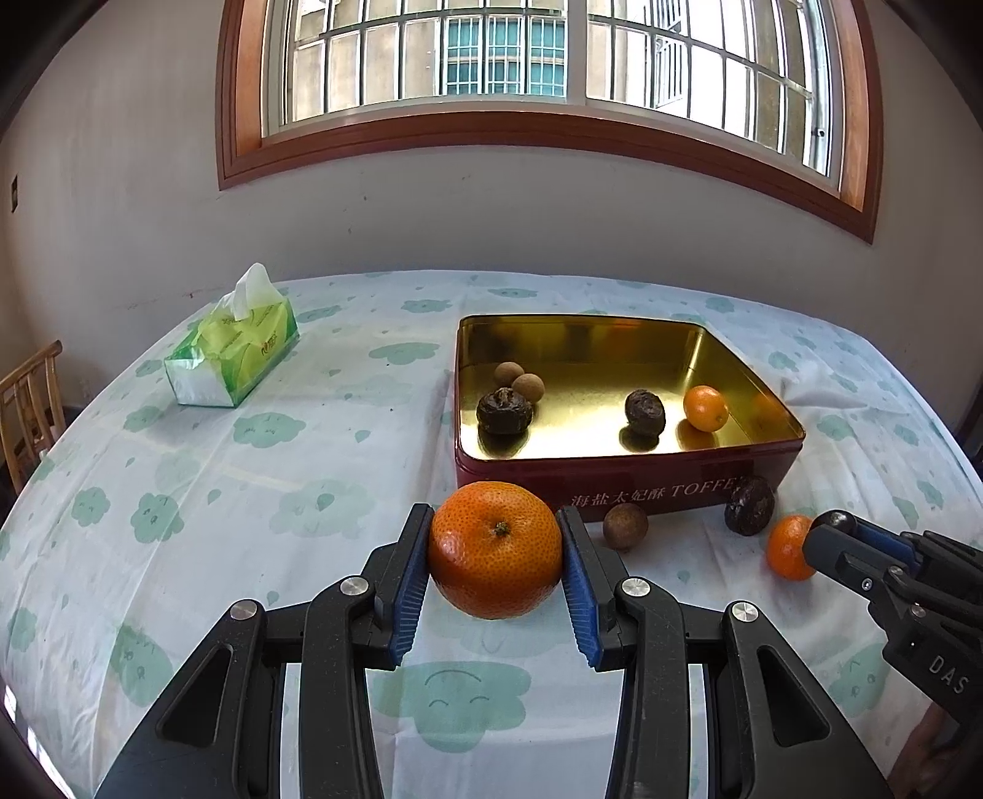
How much distance separates the camera from the orange located at <496, 544> (centimetres)? A rough figure will do. Answer in a sentence.
=> The camera's distance to the orange located at <496, 544> comes out to 9 cm.
Looking at the picture, what's the actual width of the orange located at <496, 544> (centimetres)? A rough figure will do. Tell me briefly.
=> Width-wise, the orange located at <496, 544> comes in at 4 cm.
